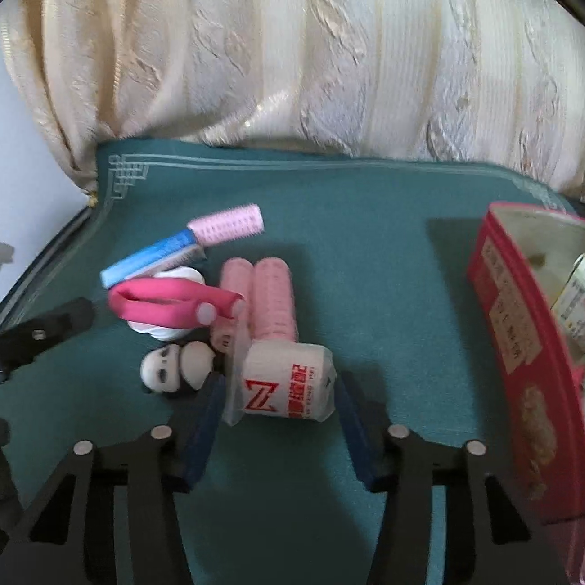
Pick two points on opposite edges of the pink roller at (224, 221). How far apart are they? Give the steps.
Actual span: about 3.0 cm
Edge pixels: (222, 211), (230, 241)
Apparent span = sqrt((230 - 222)^2 + (241 - 211)^2) = 31 px
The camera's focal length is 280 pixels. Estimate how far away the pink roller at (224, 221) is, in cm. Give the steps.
Depth = focal length * actual span / apparent span = 280 * 3.0 / 31 = 27.1 cm
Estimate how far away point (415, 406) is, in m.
0.131
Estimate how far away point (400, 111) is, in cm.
26.0
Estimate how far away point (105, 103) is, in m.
0.271
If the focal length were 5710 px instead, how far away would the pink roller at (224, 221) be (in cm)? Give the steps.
Depth = focal length * actual span / apparent span = 5710 * 3.0 / 31 = 552.6 cm
